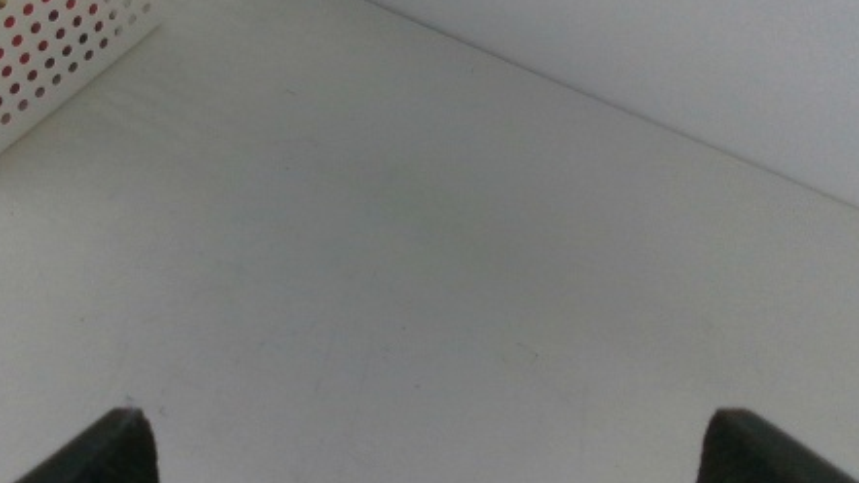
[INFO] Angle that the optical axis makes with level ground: 53°
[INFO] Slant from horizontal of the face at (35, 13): 82°
